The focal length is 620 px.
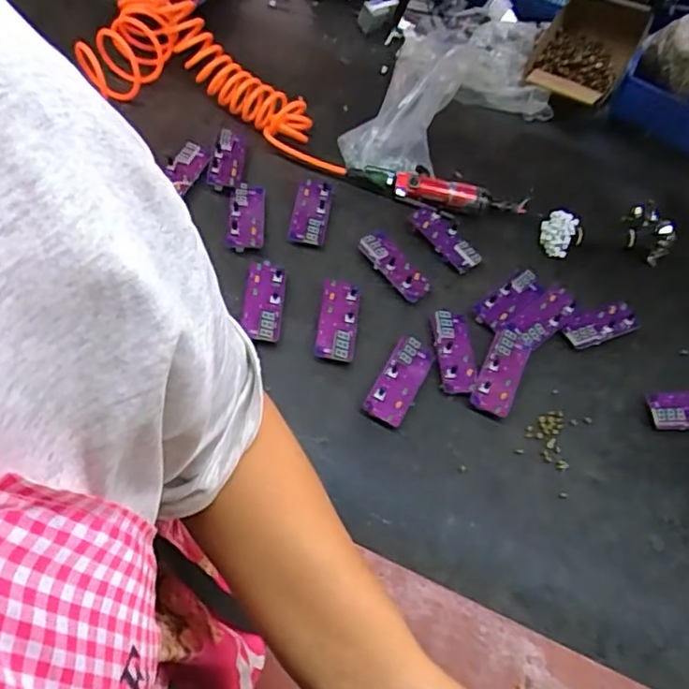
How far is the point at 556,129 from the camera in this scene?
3.276ft

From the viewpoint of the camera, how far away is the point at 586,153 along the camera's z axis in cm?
97.6

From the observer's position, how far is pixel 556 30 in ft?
3.39

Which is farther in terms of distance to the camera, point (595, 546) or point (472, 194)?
point (472, 194)

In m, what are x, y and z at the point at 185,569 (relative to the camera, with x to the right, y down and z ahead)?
(-0.115, 0.163, 0.447)

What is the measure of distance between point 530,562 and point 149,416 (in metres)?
0.58

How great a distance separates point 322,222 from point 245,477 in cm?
56.0

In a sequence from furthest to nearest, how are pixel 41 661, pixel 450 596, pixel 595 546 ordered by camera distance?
pixel 595 546, pixel 450 596, pixel 41 661

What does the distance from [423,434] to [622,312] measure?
31.9 centimetres

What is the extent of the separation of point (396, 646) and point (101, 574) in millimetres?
188

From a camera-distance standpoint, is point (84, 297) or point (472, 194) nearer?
point (84, 297)

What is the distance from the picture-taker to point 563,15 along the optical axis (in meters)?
1.03

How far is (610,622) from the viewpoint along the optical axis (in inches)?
25.09

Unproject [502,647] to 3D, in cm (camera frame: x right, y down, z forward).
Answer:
(14.4, 27.7, 56.5)

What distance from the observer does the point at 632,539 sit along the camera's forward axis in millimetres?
688

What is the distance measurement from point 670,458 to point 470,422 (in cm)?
24.3

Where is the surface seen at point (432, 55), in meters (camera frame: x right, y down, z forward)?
(0.136, -0.449, 0.960)

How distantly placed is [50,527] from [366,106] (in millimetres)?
1008

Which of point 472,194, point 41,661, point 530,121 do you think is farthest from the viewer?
point 530,121

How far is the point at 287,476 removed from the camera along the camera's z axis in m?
0.37

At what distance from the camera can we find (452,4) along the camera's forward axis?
1.02 metres

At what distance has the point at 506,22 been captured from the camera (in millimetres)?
1053

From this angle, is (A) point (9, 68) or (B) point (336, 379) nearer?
(A) point (9, 68)
